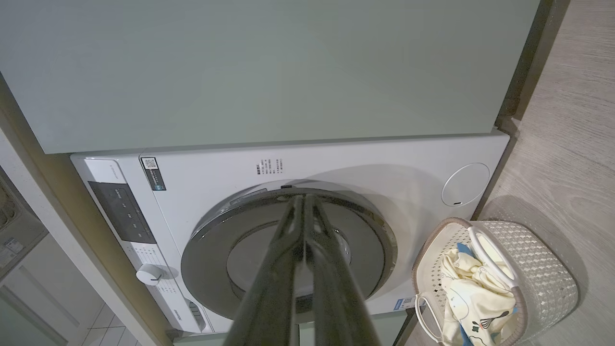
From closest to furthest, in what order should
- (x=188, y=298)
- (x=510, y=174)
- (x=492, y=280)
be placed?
(x=492, y=280), (x=510, y=174), (x=188, y=298)

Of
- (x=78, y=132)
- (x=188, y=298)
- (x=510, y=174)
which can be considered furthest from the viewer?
(x=188, y=298)

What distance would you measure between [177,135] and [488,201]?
2.168 ft

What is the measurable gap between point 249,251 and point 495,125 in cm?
61.1

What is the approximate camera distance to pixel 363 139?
16.60 inches

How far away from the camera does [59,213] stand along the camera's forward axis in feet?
1.284

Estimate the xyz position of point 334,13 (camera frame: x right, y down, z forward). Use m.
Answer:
(0.038, -0.215, 0.315)

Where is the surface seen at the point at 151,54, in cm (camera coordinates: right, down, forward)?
(-20.7, -15.8, 30.9)

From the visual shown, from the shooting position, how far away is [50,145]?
1.135 ft

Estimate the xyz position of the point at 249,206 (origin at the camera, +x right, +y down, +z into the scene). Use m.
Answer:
(-0.099, 0.061, 0.412)

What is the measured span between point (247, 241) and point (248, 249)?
0.030m

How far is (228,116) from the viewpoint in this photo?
1.195 feet

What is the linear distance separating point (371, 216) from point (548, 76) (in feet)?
1.349

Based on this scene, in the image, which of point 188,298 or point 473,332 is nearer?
point 473,332

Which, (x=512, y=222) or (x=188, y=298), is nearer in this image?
(x=512, y=222)

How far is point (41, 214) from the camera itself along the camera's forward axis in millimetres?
385

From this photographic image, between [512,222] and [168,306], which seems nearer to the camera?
[512,222]

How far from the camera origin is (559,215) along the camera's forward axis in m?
0.391

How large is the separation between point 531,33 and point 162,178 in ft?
2.286

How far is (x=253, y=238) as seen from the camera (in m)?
0.513

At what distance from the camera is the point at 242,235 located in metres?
0.486

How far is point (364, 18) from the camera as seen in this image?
1.054 ft

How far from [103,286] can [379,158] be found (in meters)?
0.624
